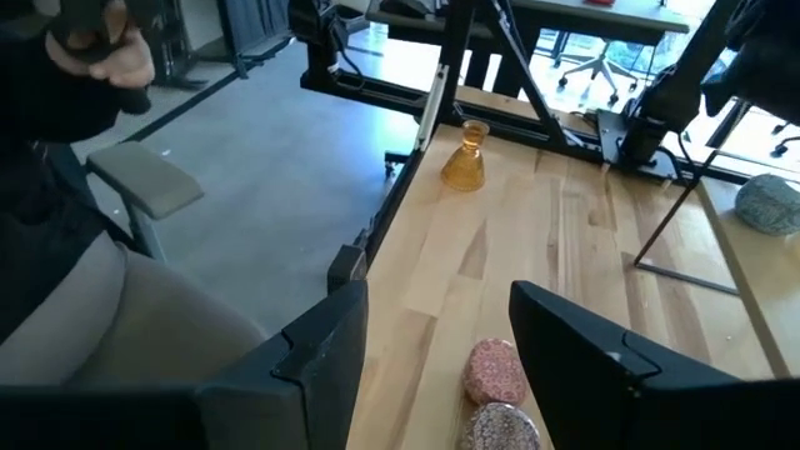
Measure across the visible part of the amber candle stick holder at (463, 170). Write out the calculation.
Real span ≈ 10.4 cm
Edge pixels: (461, 190), (468, 121)
Span in pixels = √((468 - 461)² + (190 - 121)²) = 69 px
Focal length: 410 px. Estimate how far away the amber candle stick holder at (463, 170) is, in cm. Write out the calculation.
Distance from the camera = focal length × real span / span in pixels = 410 × 10.4 / 69 = 61.8 cm
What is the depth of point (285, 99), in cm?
258.7
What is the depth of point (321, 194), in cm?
194.4
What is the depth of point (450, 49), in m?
0.668
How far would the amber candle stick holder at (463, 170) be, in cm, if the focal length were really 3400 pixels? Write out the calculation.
Distance from the camera = focal length × real span / span in pixels = 3400 × 10.4 / 69 = 512.5 cm
